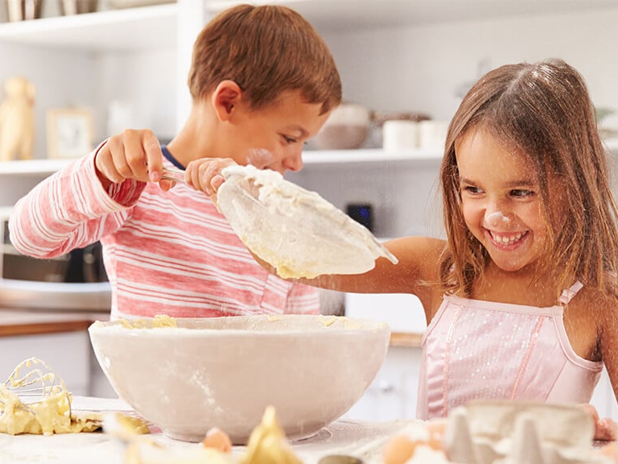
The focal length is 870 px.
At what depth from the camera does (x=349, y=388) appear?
561mm

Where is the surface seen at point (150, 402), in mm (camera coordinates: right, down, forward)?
(-99, 107, 550)

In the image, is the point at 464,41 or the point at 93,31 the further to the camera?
the point at 93,31

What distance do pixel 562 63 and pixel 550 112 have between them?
0.09 meters

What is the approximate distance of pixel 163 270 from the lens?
1005 millimetres

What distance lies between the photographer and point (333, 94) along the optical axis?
3.46ft

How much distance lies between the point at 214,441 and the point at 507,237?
1.38ft

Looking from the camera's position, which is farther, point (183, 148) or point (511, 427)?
point (183, 148)

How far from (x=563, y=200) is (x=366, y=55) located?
0.41 m

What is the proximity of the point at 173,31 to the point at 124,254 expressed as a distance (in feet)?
3.56

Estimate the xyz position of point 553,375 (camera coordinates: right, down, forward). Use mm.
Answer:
(216, 127, 765)

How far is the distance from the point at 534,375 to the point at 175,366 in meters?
0.37

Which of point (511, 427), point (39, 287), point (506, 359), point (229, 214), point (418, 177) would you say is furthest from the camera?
point (39, 287)

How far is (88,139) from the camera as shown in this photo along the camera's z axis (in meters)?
2.12

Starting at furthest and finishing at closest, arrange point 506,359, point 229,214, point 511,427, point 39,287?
point 39,287, point 506,359, point 229,214, point 511,427

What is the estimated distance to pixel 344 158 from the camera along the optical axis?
3.73ft

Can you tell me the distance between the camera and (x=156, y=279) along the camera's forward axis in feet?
3.30

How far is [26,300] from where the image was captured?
2040mm

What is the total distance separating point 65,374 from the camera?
1825 millimetres

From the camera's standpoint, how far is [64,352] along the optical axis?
1.83 metres

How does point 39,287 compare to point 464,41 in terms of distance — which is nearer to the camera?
point 464,41

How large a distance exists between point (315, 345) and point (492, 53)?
0.57m

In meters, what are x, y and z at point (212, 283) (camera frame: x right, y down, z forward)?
(-0.11, 0.06, 1.01)
